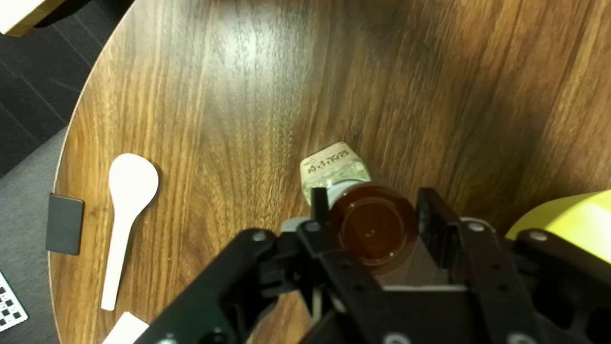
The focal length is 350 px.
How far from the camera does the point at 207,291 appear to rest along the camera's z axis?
92mm

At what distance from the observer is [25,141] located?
1.256 meters

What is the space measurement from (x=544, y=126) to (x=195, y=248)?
1.022 ft

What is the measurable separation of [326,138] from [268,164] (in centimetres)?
5.2

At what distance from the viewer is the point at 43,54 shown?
1.195 m

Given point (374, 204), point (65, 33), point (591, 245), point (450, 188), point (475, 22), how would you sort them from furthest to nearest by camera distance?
point (65, 33), point (450, 188), point (475, 22), point (591, 245), point (374, 204)

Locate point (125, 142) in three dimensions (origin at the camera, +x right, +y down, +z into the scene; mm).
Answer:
(-146, -25, 279)

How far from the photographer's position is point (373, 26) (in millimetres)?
267

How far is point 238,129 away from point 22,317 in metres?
1.126

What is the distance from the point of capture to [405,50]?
27.3cm

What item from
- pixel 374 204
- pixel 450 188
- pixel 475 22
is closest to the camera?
pixel 374 204

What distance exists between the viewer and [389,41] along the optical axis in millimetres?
271

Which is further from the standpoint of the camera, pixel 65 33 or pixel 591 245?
pixel 65 33

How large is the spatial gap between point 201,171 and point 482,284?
0.240 meters

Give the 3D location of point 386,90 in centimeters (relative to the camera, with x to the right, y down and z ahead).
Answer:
(6.2, -6.7, 27.9)

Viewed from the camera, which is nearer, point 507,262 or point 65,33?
point 507,262

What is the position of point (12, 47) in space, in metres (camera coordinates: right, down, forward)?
(-0.998, -0.427, 1.183)

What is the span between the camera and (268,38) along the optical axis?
0.266 meters

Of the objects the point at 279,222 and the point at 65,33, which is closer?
the point at 279,222

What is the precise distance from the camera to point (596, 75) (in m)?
0.284

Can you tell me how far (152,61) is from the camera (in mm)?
266

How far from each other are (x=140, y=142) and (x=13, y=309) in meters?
1.074

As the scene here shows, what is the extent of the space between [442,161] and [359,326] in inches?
9.78
